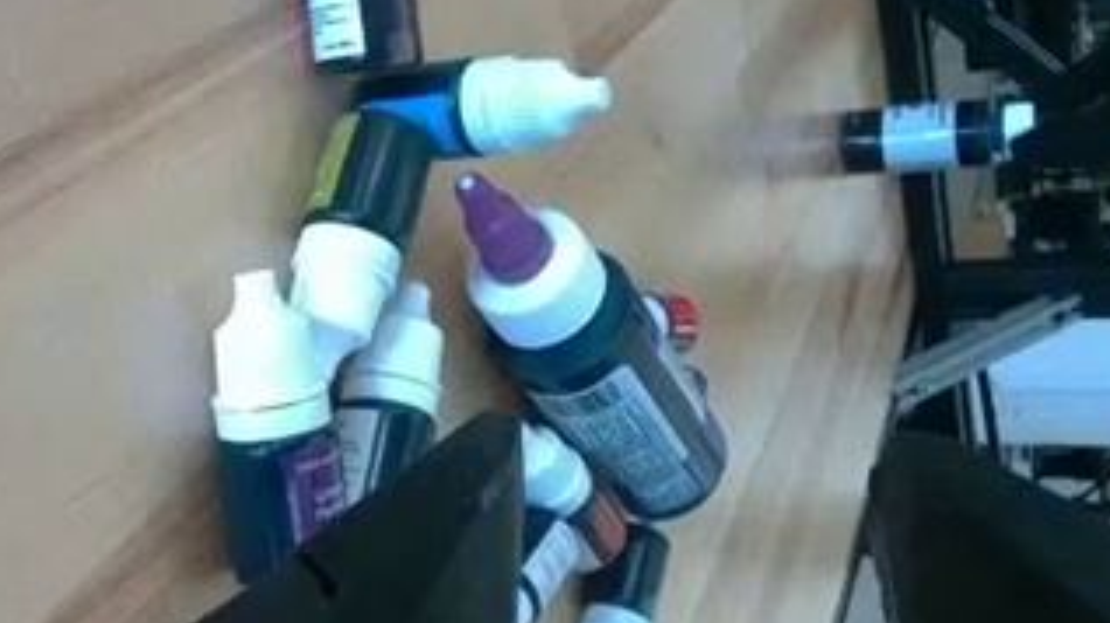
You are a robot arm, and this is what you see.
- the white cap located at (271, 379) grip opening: 1.3 cm.
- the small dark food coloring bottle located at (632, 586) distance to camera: 23.5 cm.
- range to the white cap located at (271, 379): 14.5 cm.
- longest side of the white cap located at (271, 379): 2.2 cm.
